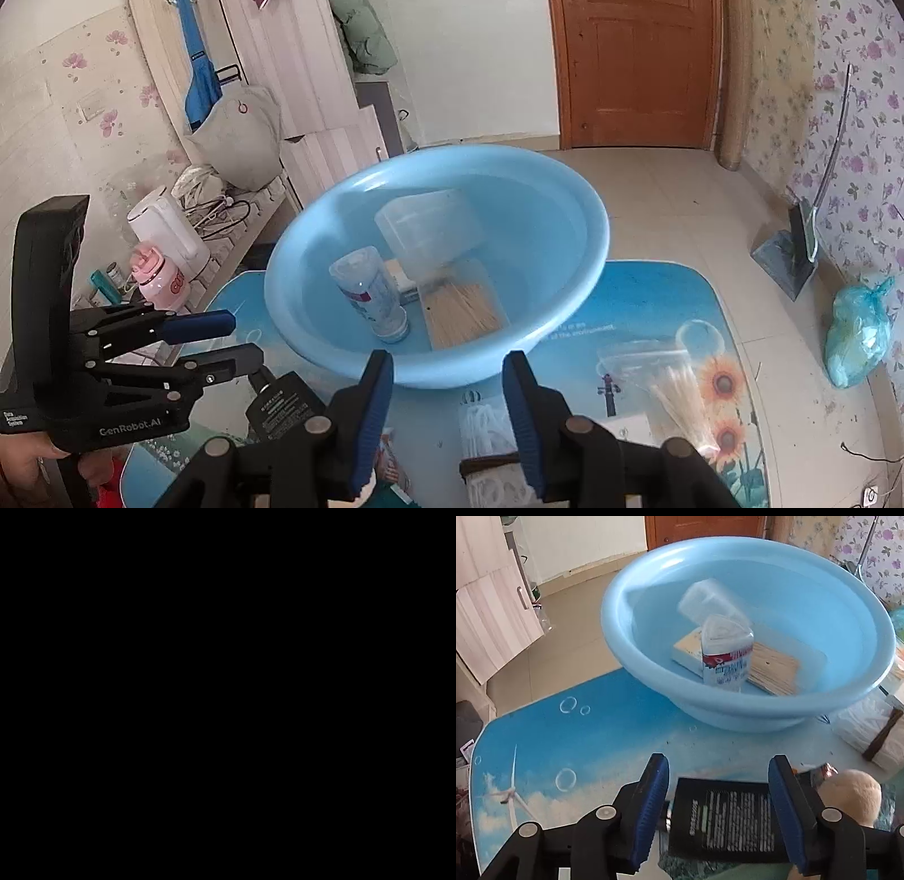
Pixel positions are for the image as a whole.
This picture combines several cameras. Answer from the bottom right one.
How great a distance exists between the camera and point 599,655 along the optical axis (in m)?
1.08

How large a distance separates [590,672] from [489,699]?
456mm

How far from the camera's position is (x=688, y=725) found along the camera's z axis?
24.0 cm

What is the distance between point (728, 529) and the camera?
5.130 feet

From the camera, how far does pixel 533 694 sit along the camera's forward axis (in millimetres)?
979

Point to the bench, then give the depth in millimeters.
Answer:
(547, 749), 234 millimeters

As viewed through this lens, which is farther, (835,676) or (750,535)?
(750,535)

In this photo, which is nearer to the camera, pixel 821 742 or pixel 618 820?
pixel 618 820

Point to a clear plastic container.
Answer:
[705, 600]

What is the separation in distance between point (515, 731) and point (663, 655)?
6.91 inches

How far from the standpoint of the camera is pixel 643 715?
25.0cm

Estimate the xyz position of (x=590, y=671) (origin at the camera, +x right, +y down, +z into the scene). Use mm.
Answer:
(-354, -101, 1030)

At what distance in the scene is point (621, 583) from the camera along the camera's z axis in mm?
221

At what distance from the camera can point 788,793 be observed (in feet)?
0.26

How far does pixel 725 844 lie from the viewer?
156 millimetres

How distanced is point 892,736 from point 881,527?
1445mm

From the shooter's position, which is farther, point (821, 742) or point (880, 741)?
point (821, 742)

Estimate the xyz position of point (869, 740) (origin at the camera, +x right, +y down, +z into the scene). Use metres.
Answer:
(0.156, 0.037, 0.185)

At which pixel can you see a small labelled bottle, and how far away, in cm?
(727, 655), 18.3 cm

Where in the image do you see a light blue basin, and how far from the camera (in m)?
[820,608], 0.262 m

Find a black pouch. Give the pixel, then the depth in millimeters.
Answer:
(725, 820), 165 millimeters

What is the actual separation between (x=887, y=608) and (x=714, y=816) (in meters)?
1.56
